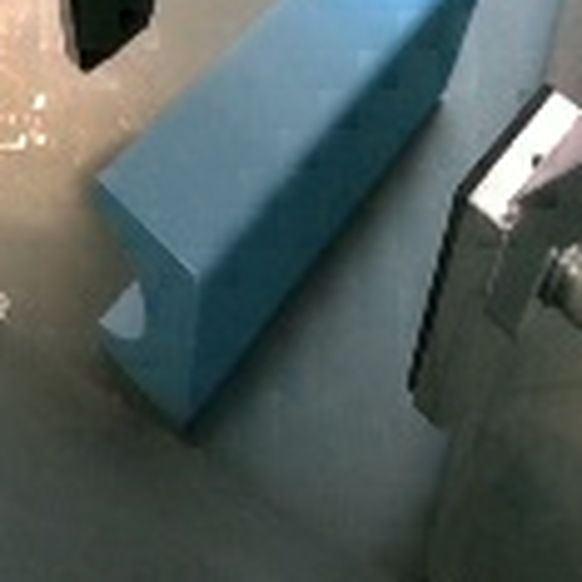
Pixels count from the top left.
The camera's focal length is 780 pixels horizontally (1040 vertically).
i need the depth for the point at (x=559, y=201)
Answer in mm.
approx. 104 mm
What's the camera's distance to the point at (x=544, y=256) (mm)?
approx. 110 mm
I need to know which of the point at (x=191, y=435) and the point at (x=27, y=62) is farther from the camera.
the point at (x=27, y=62)
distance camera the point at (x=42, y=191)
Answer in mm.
approx. 167 mm
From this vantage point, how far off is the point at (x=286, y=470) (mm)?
approx. 148 mm
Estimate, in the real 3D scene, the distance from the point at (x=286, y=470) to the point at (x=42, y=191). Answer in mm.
approx. 71 mm
